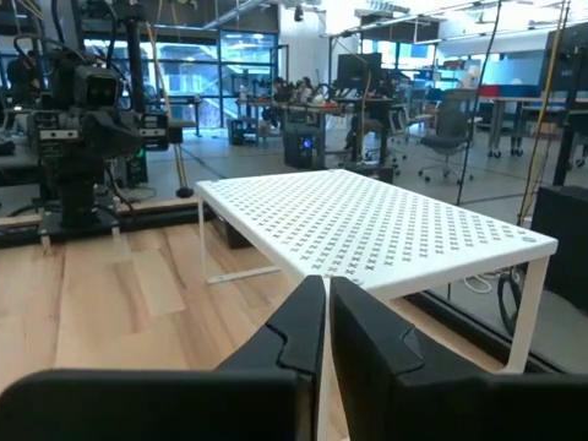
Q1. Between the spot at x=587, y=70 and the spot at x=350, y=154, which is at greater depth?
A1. The spot at x=350, y=154

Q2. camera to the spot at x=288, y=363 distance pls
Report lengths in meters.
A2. 0.06m

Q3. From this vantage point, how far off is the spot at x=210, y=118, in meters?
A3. 4.84m

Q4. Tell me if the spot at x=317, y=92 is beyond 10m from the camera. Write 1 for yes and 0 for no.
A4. 0

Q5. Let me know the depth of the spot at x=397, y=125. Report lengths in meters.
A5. 4.82m

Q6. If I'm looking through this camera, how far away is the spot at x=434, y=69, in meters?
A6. 4.61m

